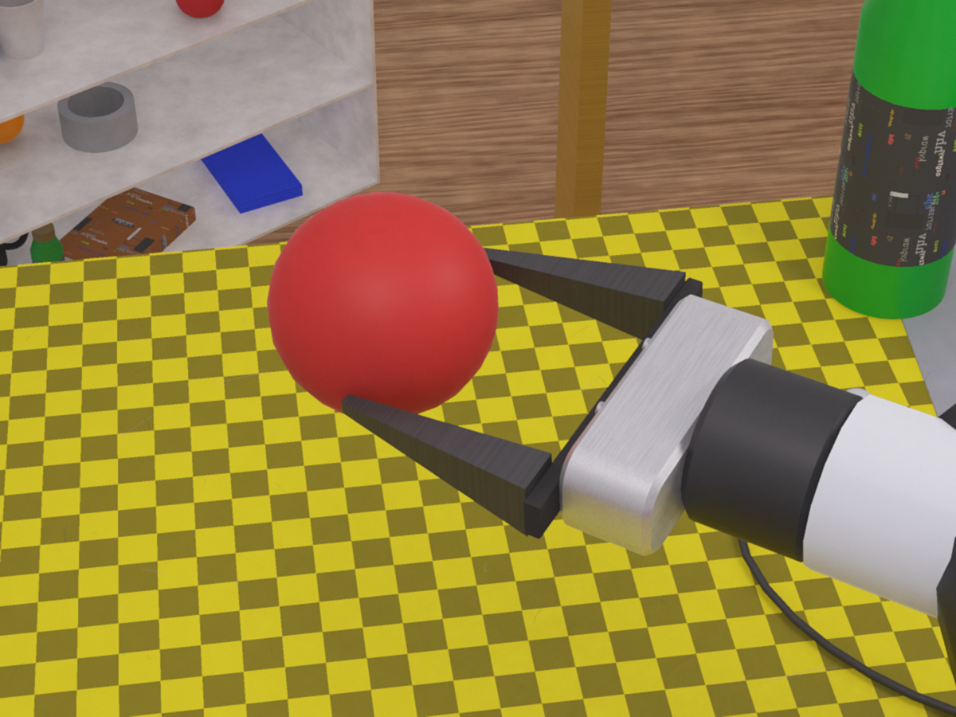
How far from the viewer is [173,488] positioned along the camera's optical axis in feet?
3.459

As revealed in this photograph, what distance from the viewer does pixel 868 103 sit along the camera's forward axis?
3.554ft

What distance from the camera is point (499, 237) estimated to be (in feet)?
4.029

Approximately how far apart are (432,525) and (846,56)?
2.243 metres

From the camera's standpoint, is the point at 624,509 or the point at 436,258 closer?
the point at 624,509

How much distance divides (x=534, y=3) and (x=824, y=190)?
677 mm

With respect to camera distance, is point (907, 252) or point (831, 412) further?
point (907, 252)

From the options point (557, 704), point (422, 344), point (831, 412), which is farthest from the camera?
point (557, 704)

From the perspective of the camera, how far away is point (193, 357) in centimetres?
113.8

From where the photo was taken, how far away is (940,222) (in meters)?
1.122

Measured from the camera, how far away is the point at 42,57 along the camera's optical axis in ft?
8.063

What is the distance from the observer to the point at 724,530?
2.042 feet

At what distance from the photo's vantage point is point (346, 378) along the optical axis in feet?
2.139

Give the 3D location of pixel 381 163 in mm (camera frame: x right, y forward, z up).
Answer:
(-145, 2882, 291)

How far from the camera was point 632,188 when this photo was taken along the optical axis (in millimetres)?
2835

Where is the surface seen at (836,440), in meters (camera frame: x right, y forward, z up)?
(0.110, 0.593, -0.025)

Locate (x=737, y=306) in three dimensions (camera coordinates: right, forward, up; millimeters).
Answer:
(158, 1175, 32)

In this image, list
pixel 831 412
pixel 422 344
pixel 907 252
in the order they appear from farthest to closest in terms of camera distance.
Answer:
pixel 907 252 → pixel 422 344 → pixel 831 412

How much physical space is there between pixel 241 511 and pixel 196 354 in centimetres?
13.6

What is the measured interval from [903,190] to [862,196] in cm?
2.6

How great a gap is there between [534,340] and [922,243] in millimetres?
234

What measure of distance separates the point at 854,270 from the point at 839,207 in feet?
0.129
